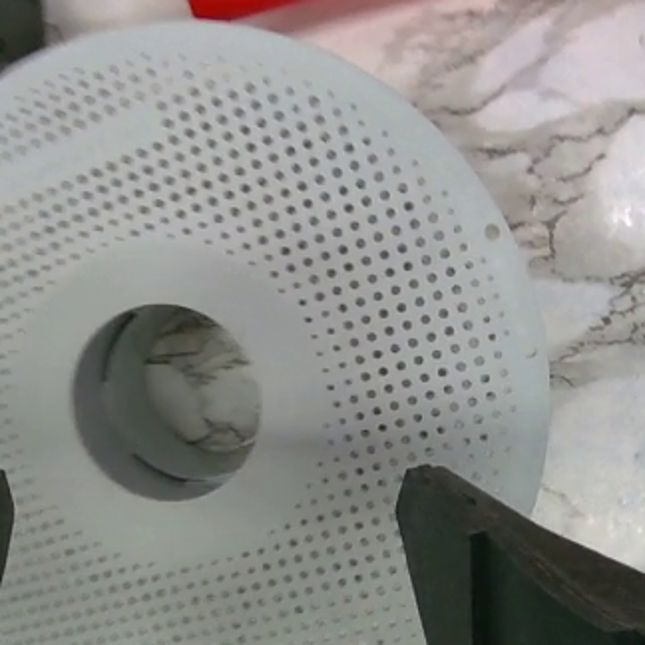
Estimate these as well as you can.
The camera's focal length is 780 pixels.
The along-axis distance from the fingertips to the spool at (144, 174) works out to 3.7 in.
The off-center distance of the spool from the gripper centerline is 0.7 in left.
